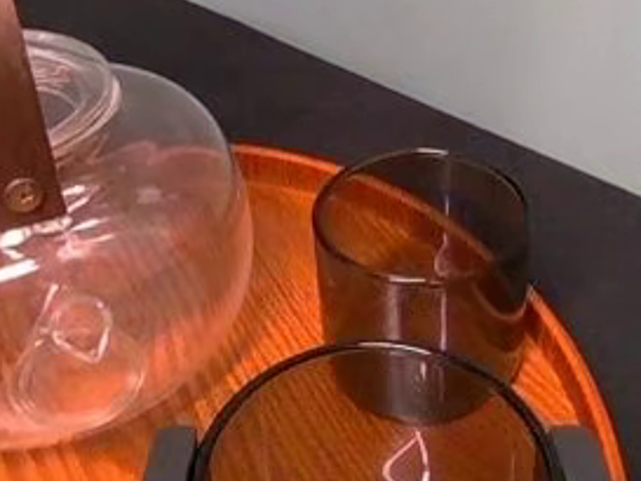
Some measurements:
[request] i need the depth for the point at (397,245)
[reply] approximately 311 millimeters
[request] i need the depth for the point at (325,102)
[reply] approximately 467 millimeters
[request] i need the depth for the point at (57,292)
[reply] approximately 259 millimeters
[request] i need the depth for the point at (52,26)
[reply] approximately 570 millimeters
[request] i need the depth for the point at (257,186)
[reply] approximately 397 millimeters
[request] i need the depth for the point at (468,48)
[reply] approximately 431 millimeters
